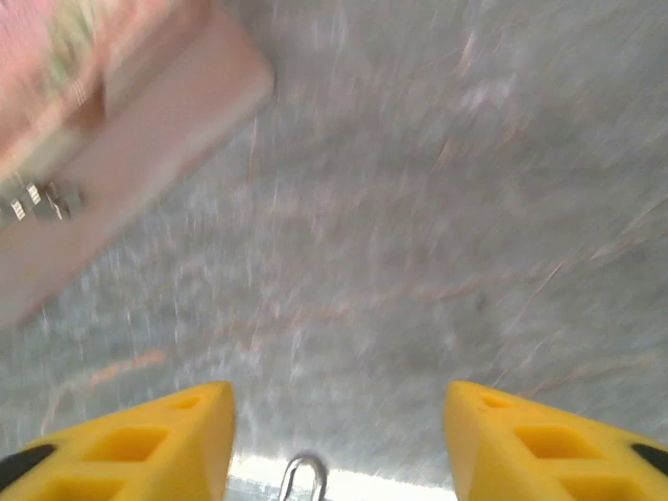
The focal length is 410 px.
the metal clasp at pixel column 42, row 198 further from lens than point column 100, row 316 no
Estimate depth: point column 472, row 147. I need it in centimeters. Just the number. 20.1
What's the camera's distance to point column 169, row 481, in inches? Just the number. 2.4
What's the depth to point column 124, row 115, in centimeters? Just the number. 18.1
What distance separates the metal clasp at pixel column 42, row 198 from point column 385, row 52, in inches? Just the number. 7.3
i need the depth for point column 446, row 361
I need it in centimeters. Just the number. 19.2
